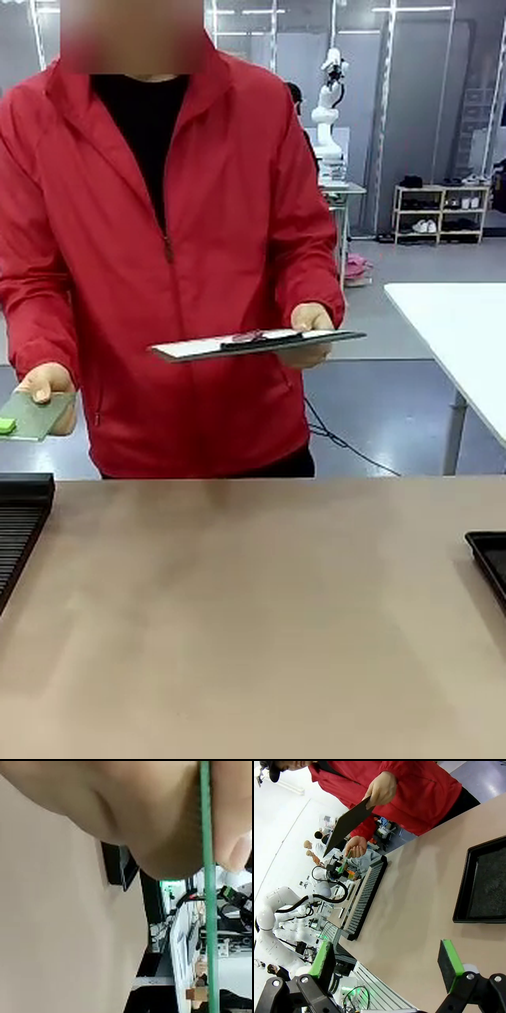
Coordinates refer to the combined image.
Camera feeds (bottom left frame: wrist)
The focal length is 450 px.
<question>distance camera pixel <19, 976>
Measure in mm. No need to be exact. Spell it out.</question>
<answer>Four hundred fifty-two millimetres</answer>
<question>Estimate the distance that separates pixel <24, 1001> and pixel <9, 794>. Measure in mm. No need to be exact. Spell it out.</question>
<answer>Two hundred thirteen millimetres</answer>
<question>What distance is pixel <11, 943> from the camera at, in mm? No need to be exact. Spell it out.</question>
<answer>Four hundred forty-six millimetres</answer>
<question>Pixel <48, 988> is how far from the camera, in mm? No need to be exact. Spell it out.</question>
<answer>Five hundred sixteen millimetres</answer>
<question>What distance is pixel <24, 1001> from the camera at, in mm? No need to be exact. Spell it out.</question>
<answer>Four hundred fifty-six millimetres</answer>
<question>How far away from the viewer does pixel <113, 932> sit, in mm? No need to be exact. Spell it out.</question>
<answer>Seven hundred ninety millimetres</answer>
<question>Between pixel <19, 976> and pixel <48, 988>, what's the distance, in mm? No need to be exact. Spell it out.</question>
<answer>Seventy-two millimetres</answer>
